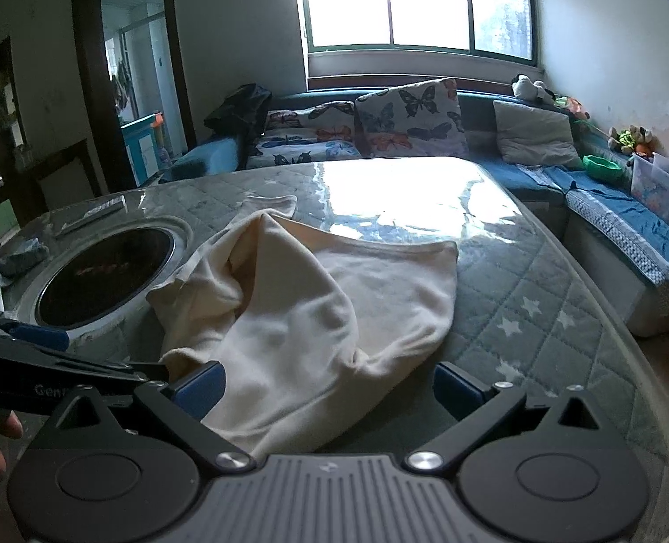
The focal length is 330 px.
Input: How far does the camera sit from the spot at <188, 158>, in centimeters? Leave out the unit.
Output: 129.3
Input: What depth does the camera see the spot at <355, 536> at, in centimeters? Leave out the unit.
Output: 3.9
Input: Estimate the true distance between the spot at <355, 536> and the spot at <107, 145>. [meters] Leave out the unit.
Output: 2.694
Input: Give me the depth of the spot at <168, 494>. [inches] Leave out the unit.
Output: 1.7
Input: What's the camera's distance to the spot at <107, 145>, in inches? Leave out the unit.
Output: 74.7
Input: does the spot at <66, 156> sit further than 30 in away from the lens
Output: Yes
